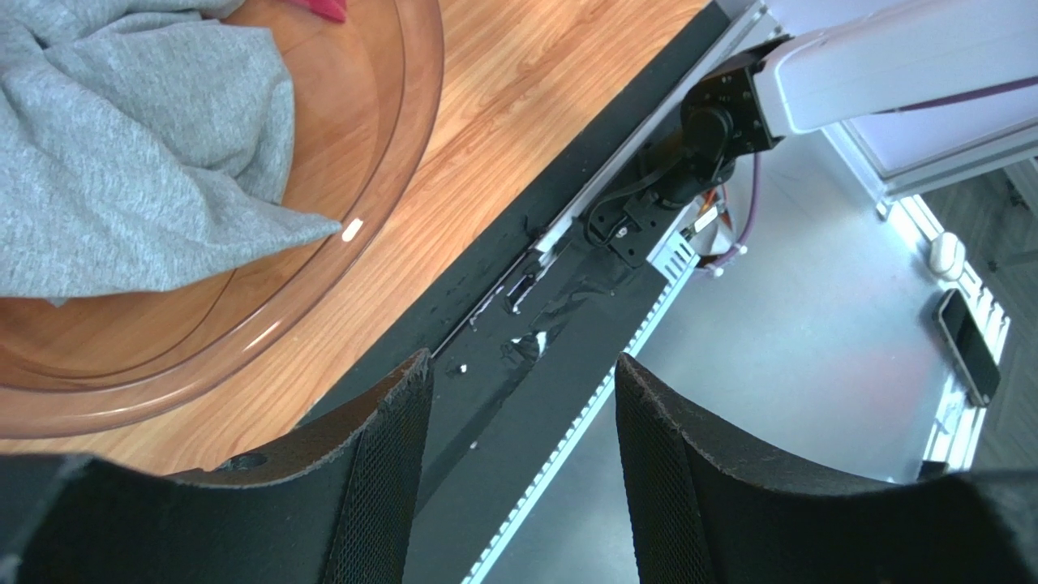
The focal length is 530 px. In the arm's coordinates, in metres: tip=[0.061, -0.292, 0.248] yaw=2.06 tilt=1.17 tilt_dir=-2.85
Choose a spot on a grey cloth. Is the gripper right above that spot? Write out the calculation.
Grey cloth: at (149, 110)
Where the gripper would land: (375, 400)
Offset right in the picture ≈ -0.133 m
Offset up in the picture ≈ 0.126 m
Picture right, in the arm's axes = (cos(yaw), sin(yaw)) = (cos(2.06), sin(2.06)) = (-0.470, 0.883)
Picture up, in the arm's axes = (-sin(yaw), cos(yaw)) = (-0.883, -0.470)
Move = offset right · picture right + offset up · picture up = -0.133 · (-0.470, 0.883) + 0.126 · (-0.883, -0.470) = (-0.049, -0.177) m
Goal = tip + move = (0.061, -0.292) + (-0.049, -0.177) = (0.012, -0.469) m
Distance to move = √((-0.049)² + (-0.177)²) = 0.184 m
Lined up (within 0.02 m)? 0.184 ≥ 0.02, so no
